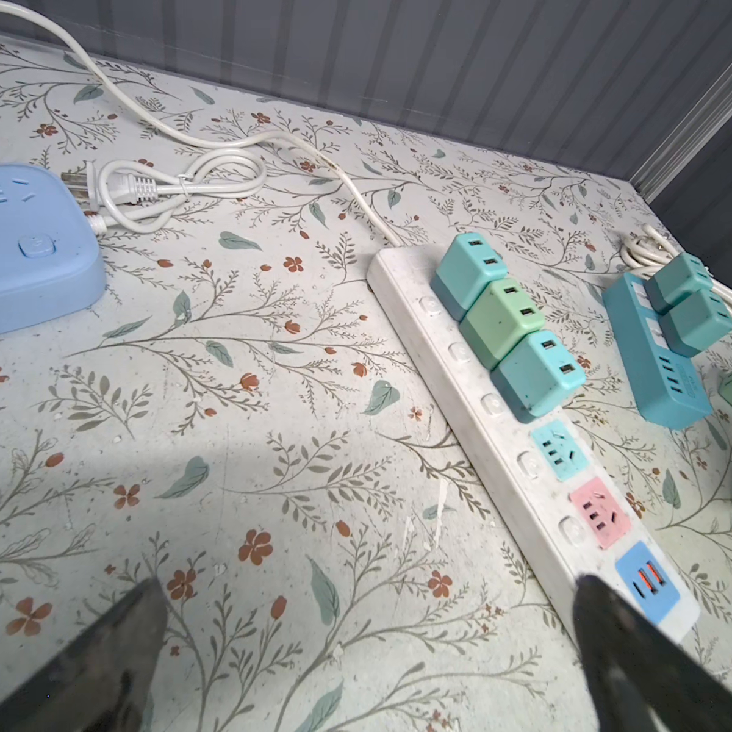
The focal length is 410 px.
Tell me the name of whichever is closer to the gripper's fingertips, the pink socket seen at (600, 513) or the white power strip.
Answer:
The white power strip.
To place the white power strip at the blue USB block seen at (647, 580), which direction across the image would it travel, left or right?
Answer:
Right.
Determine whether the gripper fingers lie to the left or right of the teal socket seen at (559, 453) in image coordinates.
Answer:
Left.
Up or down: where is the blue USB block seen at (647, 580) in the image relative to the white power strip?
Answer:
Down.
